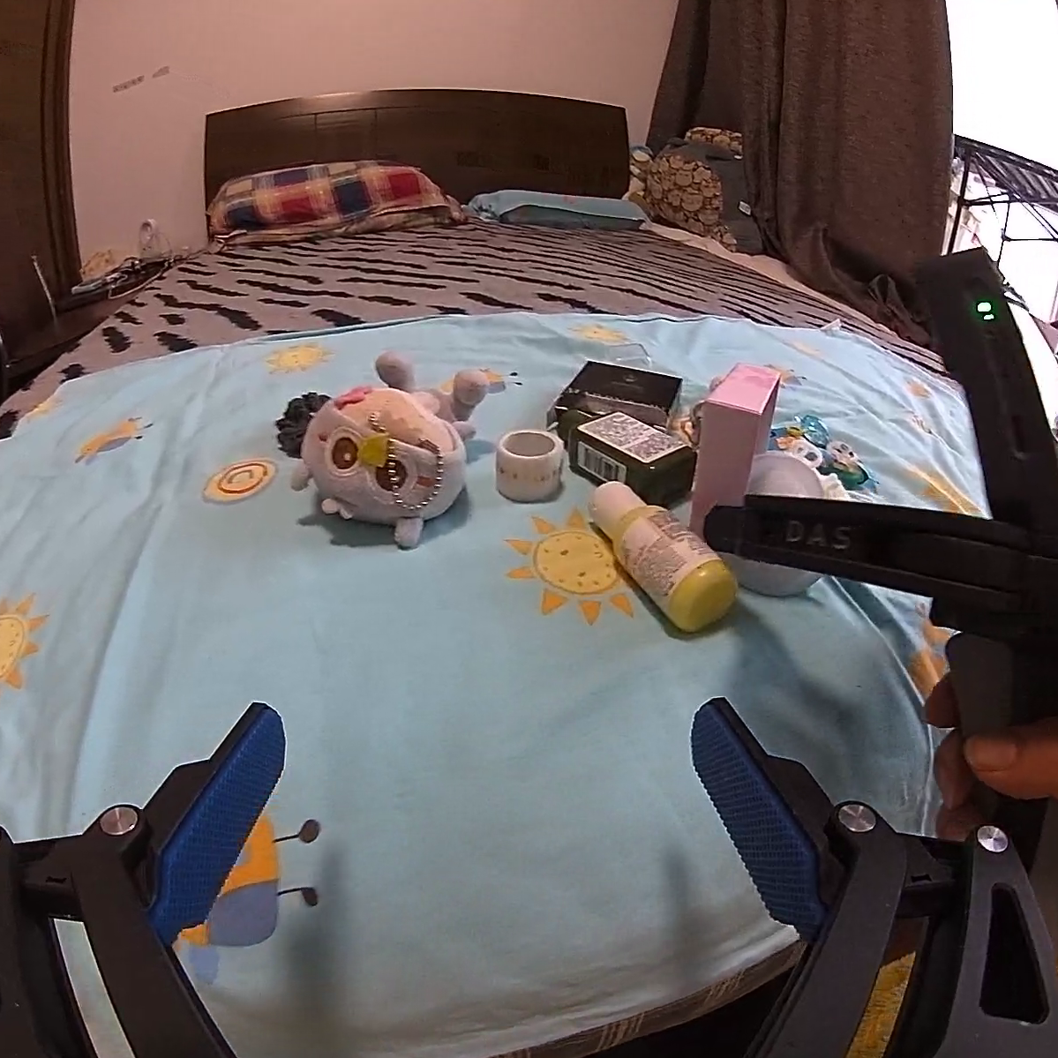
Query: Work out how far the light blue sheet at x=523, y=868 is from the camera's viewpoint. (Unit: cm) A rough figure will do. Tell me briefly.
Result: Roughly 14 centimetres from the viewpoint.
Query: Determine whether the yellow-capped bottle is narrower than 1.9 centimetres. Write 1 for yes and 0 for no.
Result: 0
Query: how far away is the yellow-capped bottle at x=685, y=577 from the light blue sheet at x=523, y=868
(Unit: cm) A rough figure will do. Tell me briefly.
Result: It comes to 12 centimetres.
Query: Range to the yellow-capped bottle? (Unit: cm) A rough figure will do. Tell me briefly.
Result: The yellow-capped bottle sits about 20 centimetres away.
